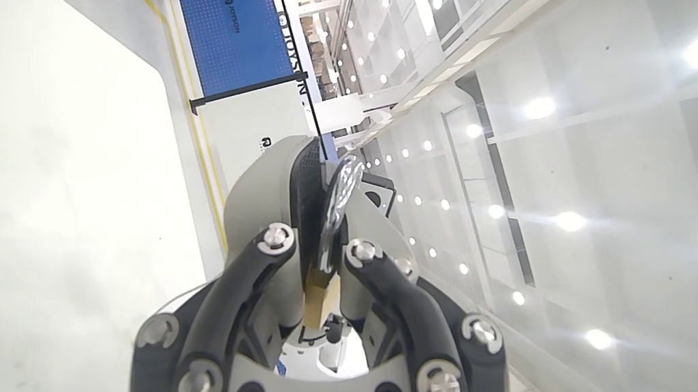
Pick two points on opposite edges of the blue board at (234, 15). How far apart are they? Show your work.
Actual size ≈ 82.3 cm
Edge pixels: (187, 27), (274, 5)
Size in pixels = √((274 − 187)² + (27 − 5)²) = 90 px
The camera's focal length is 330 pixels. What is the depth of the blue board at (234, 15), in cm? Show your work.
Distance from the camera = focal length × actual size ÷ size in pixels = 330 × 82.3 ÷ 90 = 301.8 cm
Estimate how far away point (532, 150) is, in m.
5.702
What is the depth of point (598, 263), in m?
5.031
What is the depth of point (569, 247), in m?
5.432
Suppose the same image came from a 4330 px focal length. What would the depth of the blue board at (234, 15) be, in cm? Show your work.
Distance from the camera = focal length × actual size ÷ size in pixels = 4330 × 82.3 ÷ 90 = 3959.5 cm
